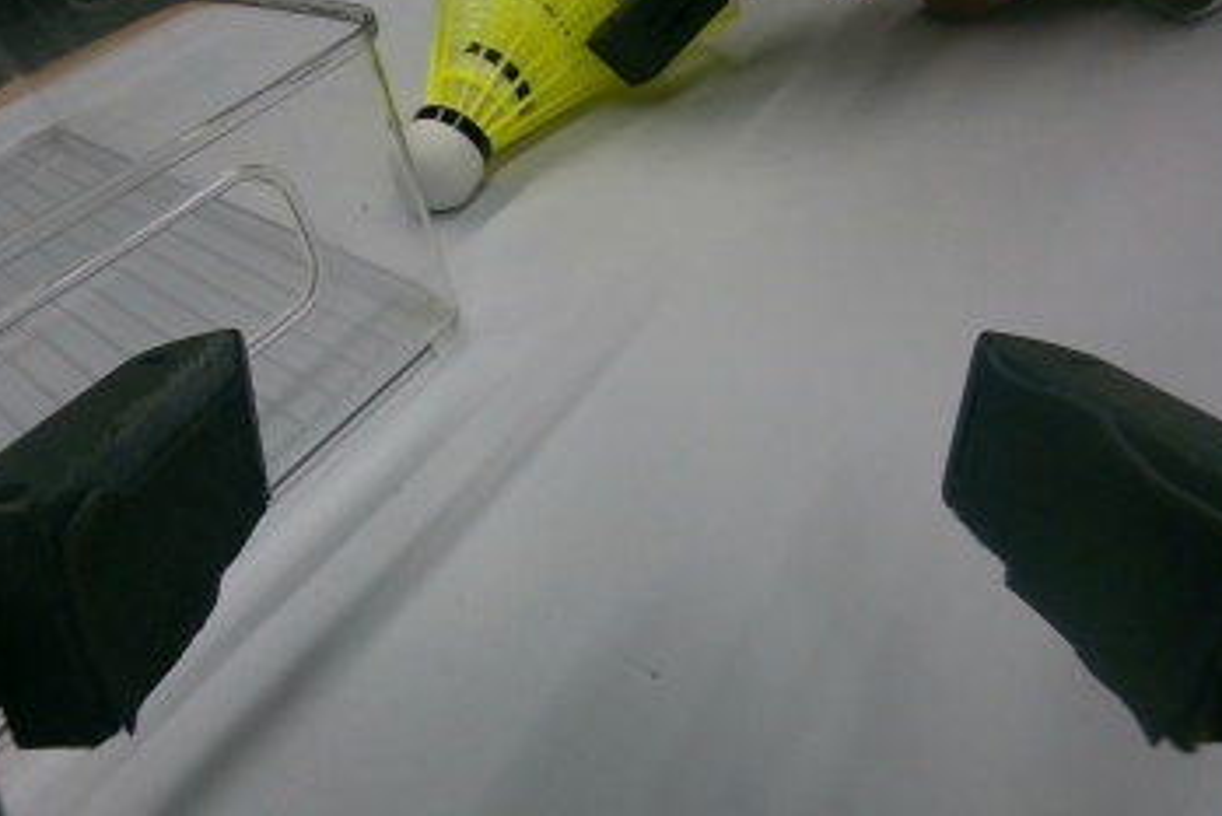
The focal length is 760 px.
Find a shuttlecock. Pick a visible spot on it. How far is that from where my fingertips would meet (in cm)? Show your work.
Where the fingertips would meet: pixel (621, 409), depth: about 11.2 cm
Shuttlecock: pixel (519, 71), depth: about 23.8 cm
Forward = object depth - fingertip depth = 23.8 - 11.2 = 12.6 cm
Right of the fingertips: about -2.0 cm
Down from the fingertips: about -10.4 cm
Straight-line distance = sqrt(forward^2 + right^2 + down^2) = sqrt(12.6^2 + (-2.0)^2 + (-10.4)^2) = 16.5 cm
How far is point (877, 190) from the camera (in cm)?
21.2
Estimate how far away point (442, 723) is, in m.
0.130
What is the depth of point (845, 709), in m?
0.121
